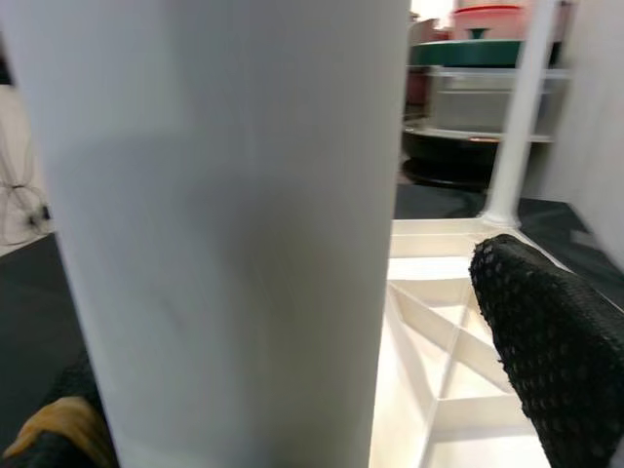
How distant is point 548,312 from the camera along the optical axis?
70 mm

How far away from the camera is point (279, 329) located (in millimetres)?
63

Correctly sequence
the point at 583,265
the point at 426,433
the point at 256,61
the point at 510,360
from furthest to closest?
the point at 583,265, the point at 426,433, the point at 510,360, the point at 256,61

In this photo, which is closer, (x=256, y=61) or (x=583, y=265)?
(x=256, y=61)

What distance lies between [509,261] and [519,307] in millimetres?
10

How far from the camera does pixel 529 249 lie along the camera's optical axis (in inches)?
3.44

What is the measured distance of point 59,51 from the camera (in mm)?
50

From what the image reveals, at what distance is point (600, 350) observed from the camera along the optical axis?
61mm

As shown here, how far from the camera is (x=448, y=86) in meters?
0.872

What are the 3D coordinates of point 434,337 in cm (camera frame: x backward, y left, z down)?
(-36.6, -11.4, 10.2)

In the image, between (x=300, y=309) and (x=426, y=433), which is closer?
(x=300, y=309)

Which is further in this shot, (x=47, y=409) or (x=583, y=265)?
(x=583, y=265)

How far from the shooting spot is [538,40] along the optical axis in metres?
0.447

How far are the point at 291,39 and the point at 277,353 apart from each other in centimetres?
4.6

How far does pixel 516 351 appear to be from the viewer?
77mm

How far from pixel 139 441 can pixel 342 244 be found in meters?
0.047

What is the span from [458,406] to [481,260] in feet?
0.818

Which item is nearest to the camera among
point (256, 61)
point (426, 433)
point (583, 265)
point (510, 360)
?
point (256, 61)

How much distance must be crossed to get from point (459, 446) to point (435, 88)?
785mm

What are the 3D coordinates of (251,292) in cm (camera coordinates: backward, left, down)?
(-6.0, 0.9, 1.0)

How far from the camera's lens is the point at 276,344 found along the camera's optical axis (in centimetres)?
6.3

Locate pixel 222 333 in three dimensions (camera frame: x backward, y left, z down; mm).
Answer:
(-61, 14, 16)
